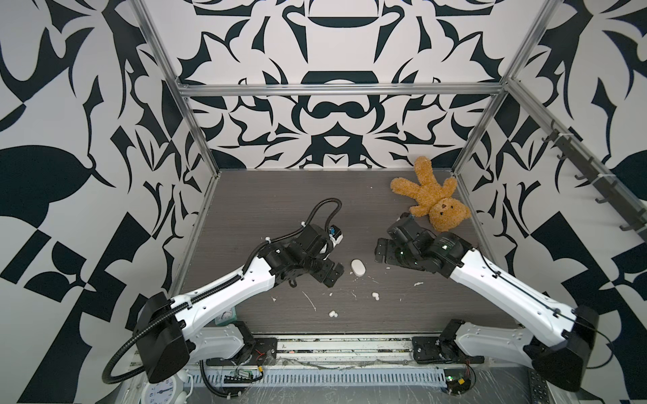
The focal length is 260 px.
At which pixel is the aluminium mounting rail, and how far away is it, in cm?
(314, 349), 76.5 cm
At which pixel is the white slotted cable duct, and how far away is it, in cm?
(402, 376), 72.3 cm
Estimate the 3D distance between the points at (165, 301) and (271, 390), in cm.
46.2
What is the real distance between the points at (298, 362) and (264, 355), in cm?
10.3
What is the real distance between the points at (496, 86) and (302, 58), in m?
0.724
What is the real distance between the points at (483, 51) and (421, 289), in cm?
84.3
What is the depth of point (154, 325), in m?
0.386
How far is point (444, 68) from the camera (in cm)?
91.4
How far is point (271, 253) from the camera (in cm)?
54.8
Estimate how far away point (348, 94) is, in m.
0.989
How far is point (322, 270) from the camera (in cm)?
68.2
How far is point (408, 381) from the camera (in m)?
0.714
